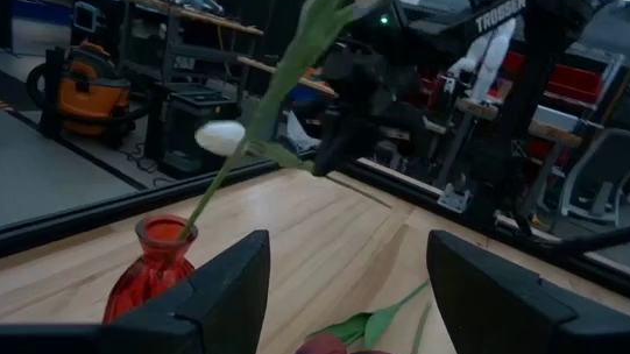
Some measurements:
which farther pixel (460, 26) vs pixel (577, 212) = pixel (577, 212)
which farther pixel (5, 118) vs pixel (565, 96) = pixel (565, 96)
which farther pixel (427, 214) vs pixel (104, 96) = pixel (104, 96)
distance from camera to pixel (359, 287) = 43 cm
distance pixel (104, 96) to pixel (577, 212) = 350 cm
